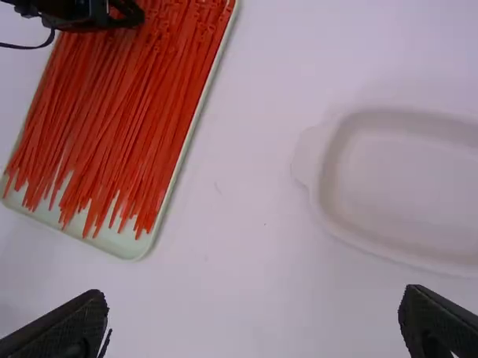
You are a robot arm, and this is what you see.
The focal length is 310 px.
[request] In this wrist photo, which way must the pale tray @ (117, 245) be shifted sideways to sit at the horizontal centre?
[reply] right
[request] With respect to the picture, does the white dish @ (310, 161) head down or up to reach the pale tray @ (117, 245)?
[reply] down
[request] Which horizontal direction in the frame leads the pale tray @ (117, 245) to the white dish @ (310, 161)?
[reply] right
[request] fingertips past the white dish @ (310, 161) after moving the gripper 5 inches forward? Return a boolean.
[reply] false
